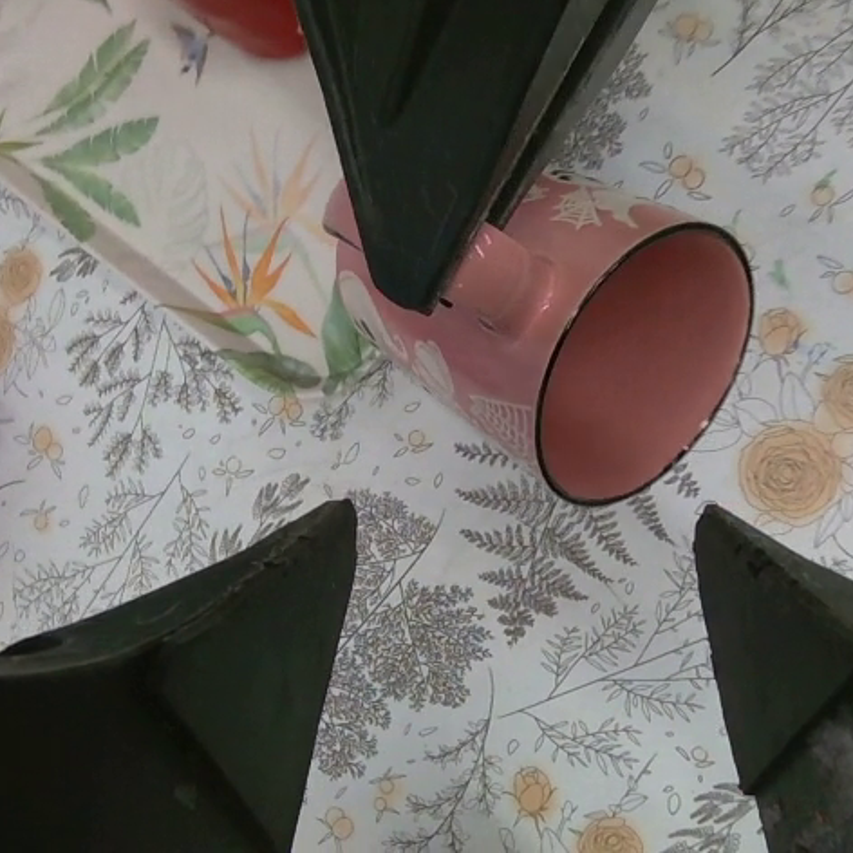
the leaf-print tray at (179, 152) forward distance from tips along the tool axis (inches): 9.5
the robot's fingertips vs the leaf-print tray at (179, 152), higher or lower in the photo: lower
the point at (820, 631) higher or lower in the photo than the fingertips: lower
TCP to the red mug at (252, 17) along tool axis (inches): 9.4
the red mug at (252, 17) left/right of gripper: left
